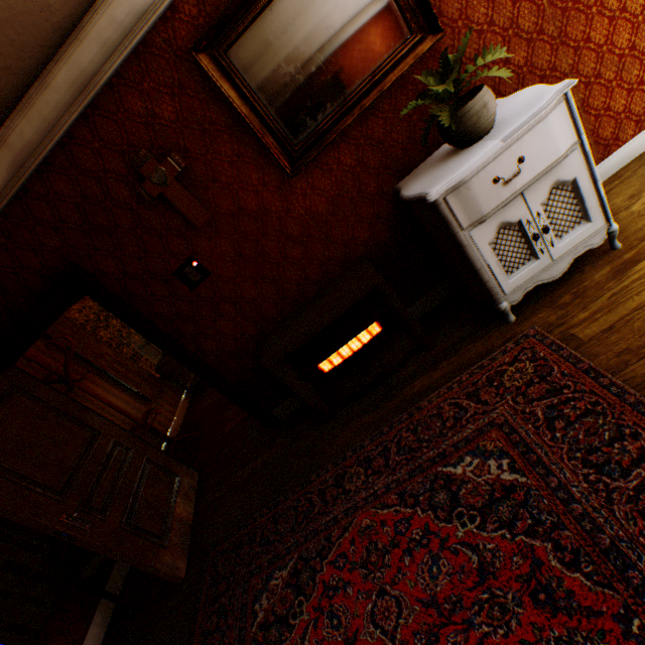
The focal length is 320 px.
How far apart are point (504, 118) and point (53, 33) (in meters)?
2.69

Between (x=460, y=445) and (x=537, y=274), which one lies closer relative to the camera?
(x=460, y=445)

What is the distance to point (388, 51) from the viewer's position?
222cm

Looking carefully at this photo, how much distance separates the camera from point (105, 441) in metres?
3.29

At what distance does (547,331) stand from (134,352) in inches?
243

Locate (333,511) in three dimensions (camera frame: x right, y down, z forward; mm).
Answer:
(76, 1355, 2312)

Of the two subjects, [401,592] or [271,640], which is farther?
[271,640]

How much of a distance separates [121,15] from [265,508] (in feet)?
12.0

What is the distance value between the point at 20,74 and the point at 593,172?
348 cm

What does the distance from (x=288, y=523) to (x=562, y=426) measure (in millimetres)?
2018

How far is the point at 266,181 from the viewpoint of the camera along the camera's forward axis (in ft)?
8.25

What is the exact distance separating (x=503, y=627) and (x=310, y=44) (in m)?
3.35

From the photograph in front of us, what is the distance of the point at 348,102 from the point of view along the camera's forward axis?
230 centimetres

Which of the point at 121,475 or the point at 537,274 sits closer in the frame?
the point at 537,274

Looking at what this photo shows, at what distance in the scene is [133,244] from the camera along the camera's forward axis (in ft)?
8.55

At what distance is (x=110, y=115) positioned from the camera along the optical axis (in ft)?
7.26

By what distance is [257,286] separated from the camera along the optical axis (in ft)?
9.48

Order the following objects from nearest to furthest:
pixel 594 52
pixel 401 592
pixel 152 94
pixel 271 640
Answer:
pixel 401 592
pixel 271 640
pixel 152 94
pixel 594 52

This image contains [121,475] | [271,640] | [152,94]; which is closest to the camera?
[271,640]

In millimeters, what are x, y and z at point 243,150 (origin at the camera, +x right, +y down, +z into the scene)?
(-589, -1279, 2400)

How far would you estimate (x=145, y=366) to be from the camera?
592 centimetres

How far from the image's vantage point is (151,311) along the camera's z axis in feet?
9.45

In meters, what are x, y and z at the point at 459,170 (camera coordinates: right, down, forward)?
(0.81, -0.90, 1.92)
